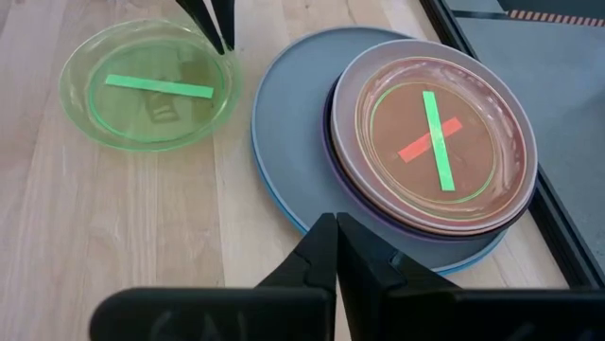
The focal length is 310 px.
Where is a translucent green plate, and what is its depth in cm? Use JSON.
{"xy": [146, 85], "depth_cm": 29.0}
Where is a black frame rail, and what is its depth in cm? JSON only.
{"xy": [458, 36], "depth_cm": 39.1}
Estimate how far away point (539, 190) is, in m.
0.291
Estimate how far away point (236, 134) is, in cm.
28.4
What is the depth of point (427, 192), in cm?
25.4
